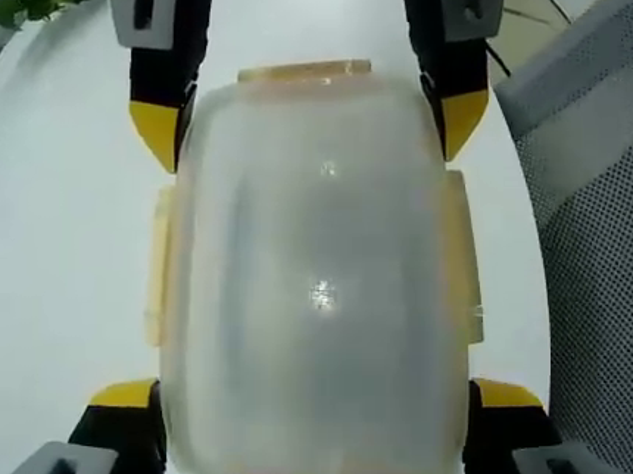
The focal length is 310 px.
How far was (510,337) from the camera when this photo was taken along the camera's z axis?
0.15 meters

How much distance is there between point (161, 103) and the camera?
0.321 feet

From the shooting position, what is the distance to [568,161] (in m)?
0.17

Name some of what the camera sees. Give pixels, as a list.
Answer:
- white table [28, 249]

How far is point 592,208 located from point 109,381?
359mm

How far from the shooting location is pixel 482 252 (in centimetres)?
16.7

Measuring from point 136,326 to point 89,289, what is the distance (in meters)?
0.06

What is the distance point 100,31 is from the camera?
0.30 metres

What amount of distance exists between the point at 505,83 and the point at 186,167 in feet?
0.79

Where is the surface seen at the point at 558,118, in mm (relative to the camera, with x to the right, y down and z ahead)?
(181, -90, 169)

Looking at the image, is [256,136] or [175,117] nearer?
[175,117]

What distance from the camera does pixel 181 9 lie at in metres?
0.07

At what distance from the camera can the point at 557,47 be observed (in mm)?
140

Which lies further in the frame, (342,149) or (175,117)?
(342,149)

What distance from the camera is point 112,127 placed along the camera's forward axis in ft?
0.74

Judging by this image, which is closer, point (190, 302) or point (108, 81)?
point (190, 302)

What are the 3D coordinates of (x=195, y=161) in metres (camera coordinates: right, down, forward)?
(-0.062, -0.038, 0.146)

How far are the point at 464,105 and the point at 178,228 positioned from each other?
135mm
